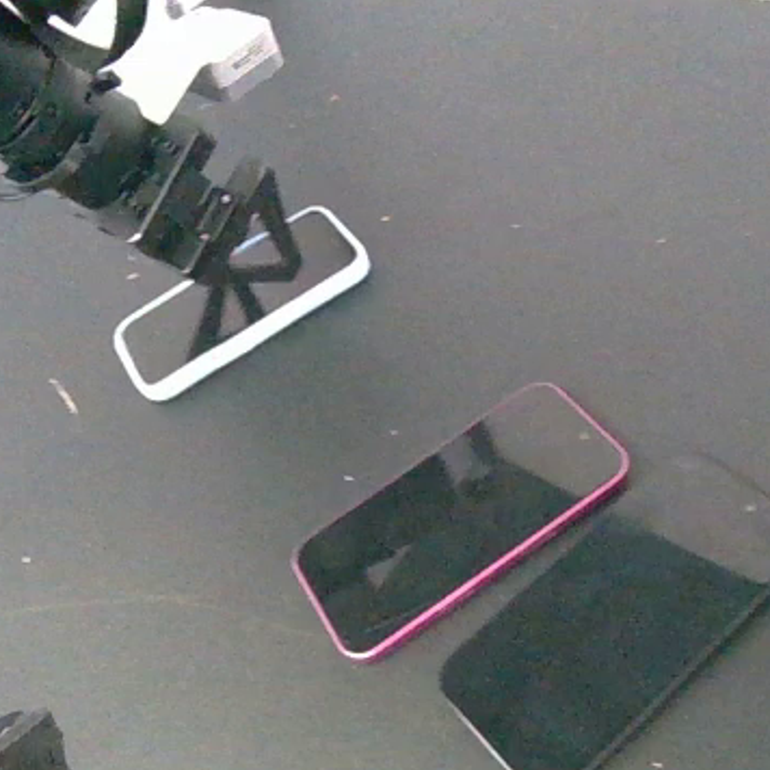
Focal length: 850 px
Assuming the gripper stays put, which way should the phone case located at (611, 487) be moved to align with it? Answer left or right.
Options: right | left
left
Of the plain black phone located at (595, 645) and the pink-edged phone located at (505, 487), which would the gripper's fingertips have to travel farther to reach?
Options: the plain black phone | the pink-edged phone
the pink-edged phone
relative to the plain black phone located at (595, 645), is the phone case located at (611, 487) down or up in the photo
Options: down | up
up
